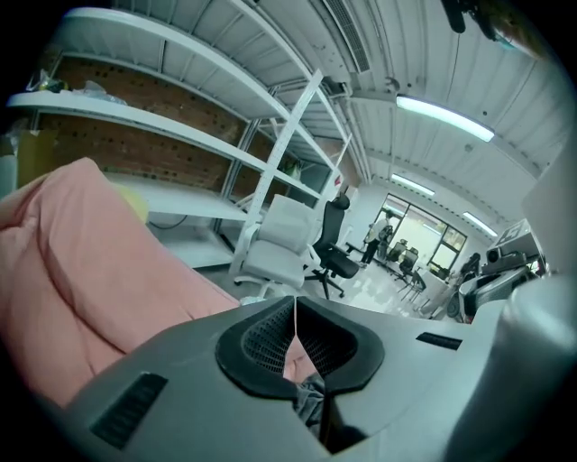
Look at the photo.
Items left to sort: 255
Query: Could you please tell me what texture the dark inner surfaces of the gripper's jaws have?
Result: A grid-like mesh texture
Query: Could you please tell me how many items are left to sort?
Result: There are 255 items left to sort.
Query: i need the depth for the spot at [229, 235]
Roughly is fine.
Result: It's roughly 5 ft from the lens.
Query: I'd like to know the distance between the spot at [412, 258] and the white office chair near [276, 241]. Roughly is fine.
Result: Best guess: 15 ft.
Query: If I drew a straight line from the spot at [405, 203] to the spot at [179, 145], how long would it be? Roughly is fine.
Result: ~20 ft
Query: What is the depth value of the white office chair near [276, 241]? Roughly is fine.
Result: It's 4 ft away.
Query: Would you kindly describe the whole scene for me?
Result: A wide-angle view shows a bright indoor workspace with tall white shelving on the left and office chairs near the middle. Pink fabric fills the left foreground, and a grey gripper with dark jaws sits at the bottom. In the background there are more chairs, a standing person and large windows under long ceiling lights.
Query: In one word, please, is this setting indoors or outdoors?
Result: Indoors
